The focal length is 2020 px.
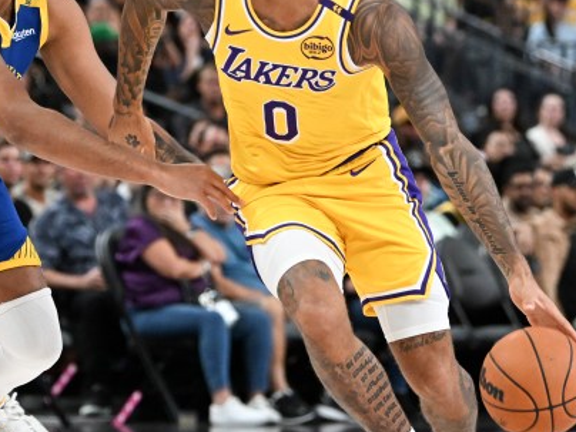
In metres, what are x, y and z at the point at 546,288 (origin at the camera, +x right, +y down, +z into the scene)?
(1.89, 0.53, 14.91)

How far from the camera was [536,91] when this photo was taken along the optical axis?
785 inches

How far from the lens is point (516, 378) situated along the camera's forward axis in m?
6.70

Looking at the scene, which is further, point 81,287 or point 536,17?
point 536,17

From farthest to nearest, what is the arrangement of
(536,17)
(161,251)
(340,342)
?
1. (536,17)
2. (161,251)
3. (340,342)

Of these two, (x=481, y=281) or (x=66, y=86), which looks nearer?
(x=66, y=86)

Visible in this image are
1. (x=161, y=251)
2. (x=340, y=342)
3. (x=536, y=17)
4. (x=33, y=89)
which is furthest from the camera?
(x=536, y=17)

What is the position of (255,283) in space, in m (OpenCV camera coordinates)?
(-0.22, 0.46, 13.84)

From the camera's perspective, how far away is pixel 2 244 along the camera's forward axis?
6742mm

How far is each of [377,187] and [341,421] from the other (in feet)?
22.5

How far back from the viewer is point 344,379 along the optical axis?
256 inches

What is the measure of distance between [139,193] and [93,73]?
21.2ft

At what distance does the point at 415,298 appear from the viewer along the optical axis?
6.69m

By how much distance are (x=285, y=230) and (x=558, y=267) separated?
8659 millimetres

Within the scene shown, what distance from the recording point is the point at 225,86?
692 cm

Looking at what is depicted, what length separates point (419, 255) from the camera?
6.77 meters

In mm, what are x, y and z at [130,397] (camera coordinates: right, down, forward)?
(-1051, 1209, 13486)

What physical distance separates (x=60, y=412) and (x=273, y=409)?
1.55 m

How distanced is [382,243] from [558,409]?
2.60ft

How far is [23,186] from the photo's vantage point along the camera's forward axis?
14.0 metres

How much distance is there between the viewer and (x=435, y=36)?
63.3 ft

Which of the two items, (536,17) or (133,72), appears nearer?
(133,72)

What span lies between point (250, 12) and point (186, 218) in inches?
290
